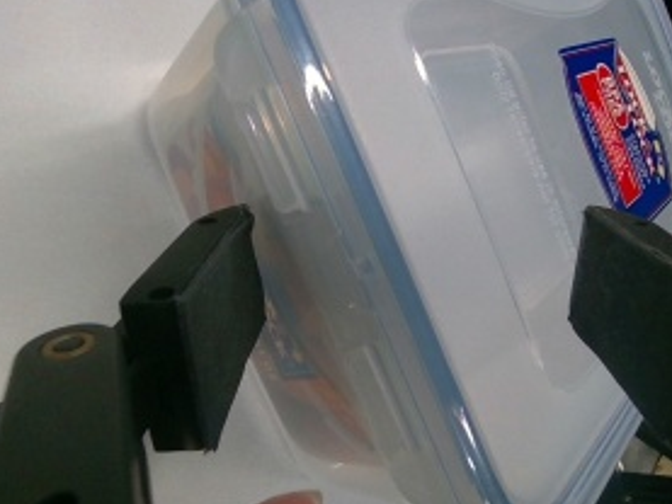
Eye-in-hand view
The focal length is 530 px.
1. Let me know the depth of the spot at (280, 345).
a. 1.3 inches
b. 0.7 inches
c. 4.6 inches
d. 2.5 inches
c
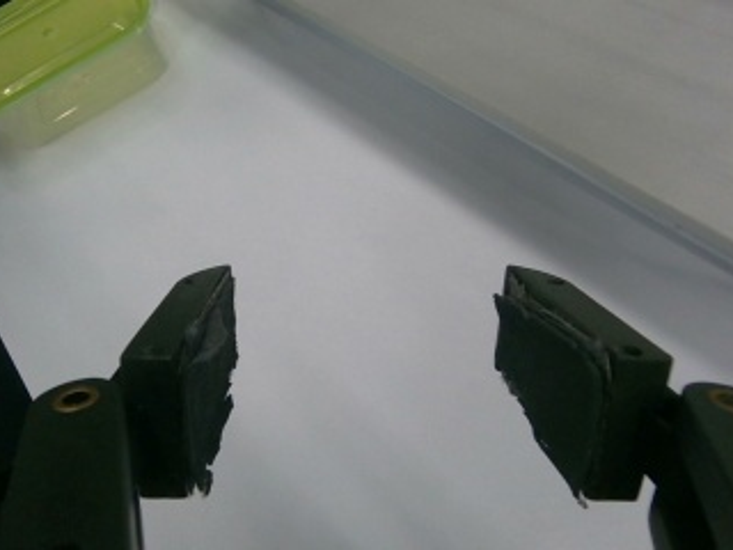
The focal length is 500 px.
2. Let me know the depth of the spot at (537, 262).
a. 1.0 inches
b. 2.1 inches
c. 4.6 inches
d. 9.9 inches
d
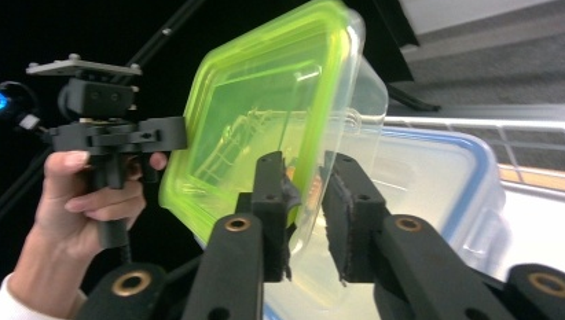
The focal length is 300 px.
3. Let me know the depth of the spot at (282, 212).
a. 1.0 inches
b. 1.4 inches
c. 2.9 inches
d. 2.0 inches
c
